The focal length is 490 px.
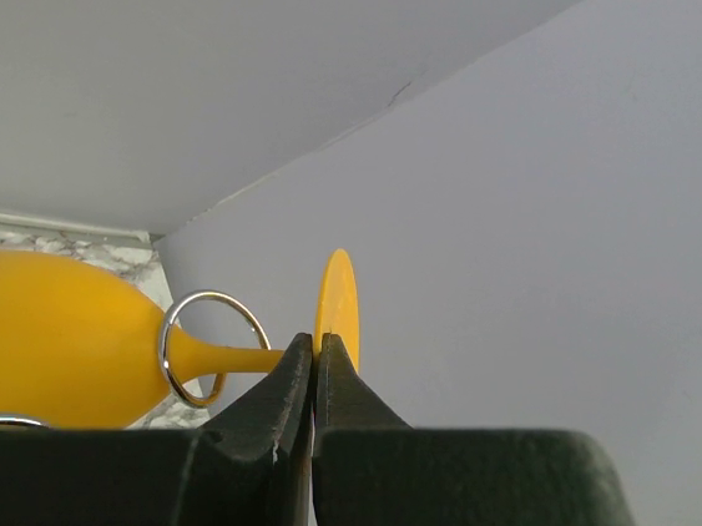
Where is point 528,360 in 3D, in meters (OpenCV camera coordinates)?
(0.201, 0.111, 0.552)

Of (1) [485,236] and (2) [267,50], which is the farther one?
(1) [485,236]

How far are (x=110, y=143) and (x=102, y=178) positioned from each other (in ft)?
0.239

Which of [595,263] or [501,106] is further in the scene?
[501,106]

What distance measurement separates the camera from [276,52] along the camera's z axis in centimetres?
44.5

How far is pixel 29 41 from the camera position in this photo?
333 millimetres

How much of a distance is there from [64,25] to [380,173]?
38.1 cm

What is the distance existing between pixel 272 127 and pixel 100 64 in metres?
0.218

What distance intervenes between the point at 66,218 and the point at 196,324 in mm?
227

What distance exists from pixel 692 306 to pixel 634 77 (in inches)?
9.74

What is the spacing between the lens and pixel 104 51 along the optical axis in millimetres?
366

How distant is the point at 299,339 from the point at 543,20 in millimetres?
563

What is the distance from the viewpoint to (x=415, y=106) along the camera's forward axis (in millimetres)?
617

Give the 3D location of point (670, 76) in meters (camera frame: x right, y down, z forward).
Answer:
(0.332, -0.193, 0.516)

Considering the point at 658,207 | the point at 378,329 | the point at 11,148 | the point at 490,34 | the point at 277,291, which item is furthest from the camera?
the point at 277,291

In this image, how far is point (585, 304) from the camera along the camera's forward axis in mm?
533

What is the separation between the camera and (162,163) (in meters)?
0.552

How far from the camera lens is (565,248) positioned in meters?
0.545

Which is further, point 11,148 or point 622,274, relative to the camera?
point 622,274

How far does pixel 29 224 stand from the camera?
0.531 metres

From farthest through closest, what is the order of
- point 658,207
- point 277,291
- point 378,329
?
1. point 277,291
2. point 378,329
3. point 658,207

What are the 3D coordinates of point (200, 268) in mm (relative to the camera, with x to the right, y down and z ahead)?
(-225, 9, 725)

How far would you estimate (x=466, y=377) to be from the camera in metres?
0.577
